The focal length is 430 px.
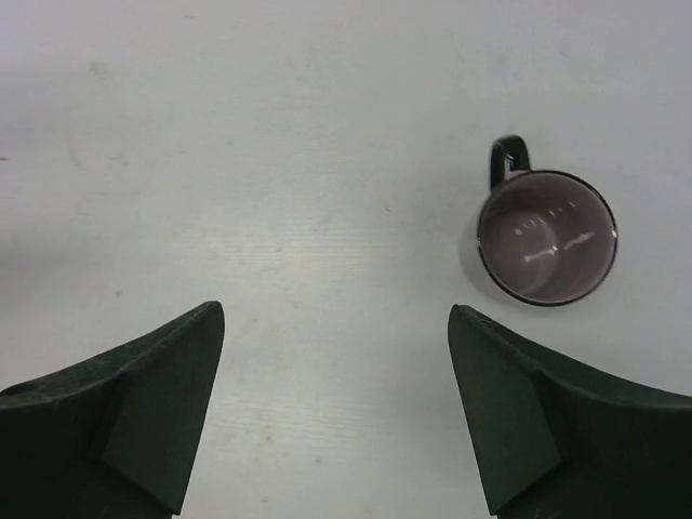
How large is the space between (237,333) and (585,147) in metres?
0.339

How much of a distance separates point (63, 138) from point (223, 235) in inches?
7.50

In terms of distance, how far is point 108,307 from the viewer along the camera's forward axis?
386mm

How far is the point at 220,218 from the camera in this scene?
1.259 ft

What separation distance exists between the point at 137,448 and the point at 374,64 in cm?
37.3

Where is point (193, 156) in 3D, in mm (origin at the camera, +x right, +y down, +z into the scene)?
(-139, -94, 392)

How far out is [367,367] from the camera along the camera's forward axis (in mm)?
358

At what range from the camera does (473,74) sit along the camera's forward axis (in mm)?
374

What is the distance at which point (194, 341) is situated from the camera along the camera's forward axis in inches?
4.68

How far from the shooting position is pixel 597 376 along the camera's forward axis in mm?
83

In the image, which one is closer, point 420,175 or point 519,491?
point 519,491

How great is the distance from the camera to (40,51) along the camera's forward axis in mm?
419

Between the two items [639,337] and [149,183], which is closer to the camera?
[639,337]

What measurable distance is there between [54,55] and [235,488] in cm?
44.5

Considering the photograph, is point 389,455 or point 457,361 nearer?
point 457,361

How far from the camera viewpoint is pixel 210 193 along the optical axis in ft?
1.270

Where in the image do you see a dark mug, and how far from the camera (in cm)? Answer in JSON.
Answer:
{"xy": [548, 237], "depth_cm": 34.7}

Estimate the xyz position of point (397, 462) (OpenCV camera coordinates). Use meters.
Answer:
(0.044, 0.168, 0.348)
